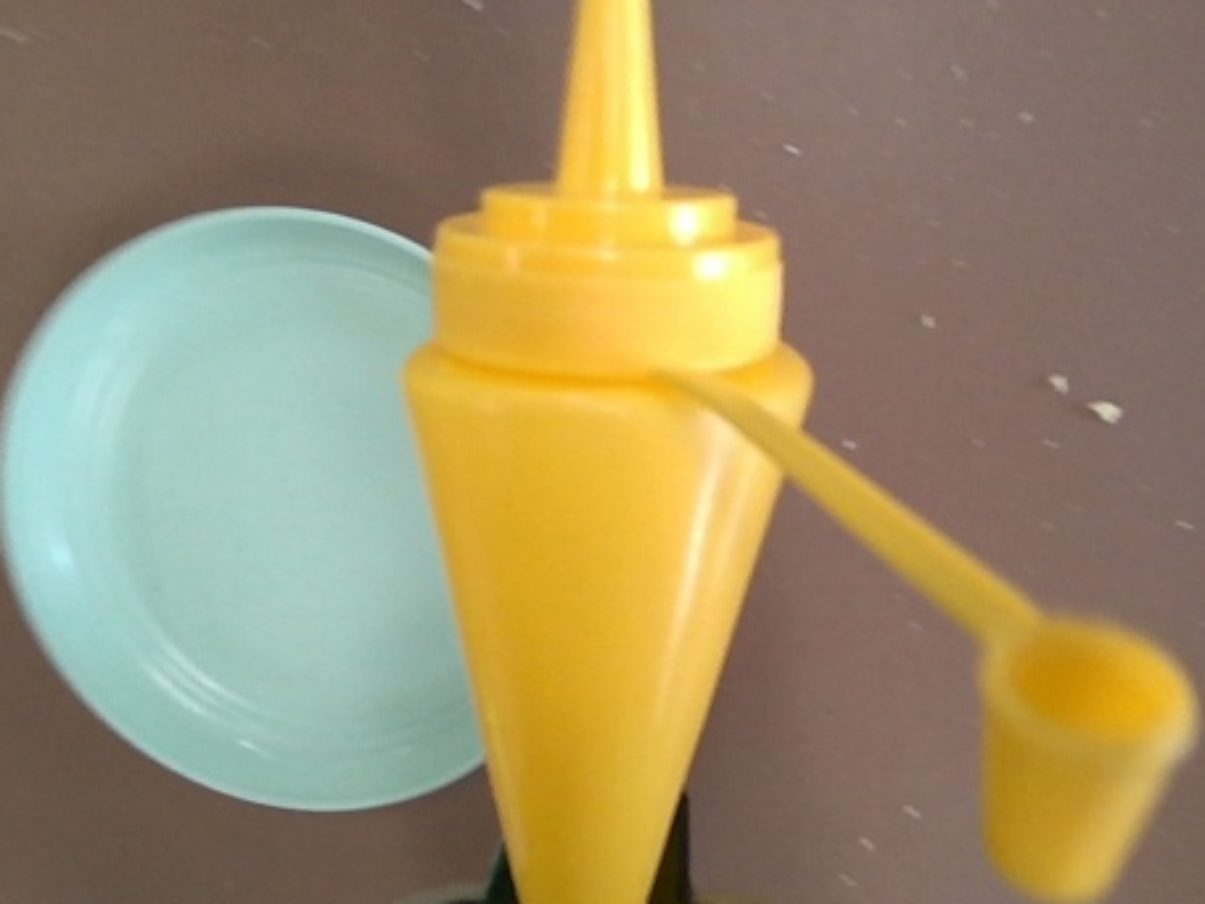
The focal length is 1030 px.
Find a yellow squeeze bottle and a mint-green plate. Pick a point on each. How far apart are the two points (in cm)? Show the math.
Yellow squeeze bottle: at (601, 508), depth ~ 8.8 cm
Mint-green plate: at (220, 543), depth ~ 35.3 cm
Difference in the image plane ~ 15.2 cm
Depth difference = 35.3 - 8.8 = 26.5 cm
Straight-line distance = sqrt(difference in the image plane**2 + depth difference**2) = sqrt(15.2**2 + 26.5**2) = 30.5 cm
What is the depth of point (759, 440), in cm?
9.2
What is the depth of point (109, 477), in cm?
34.8
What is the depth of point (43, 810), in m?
0.385
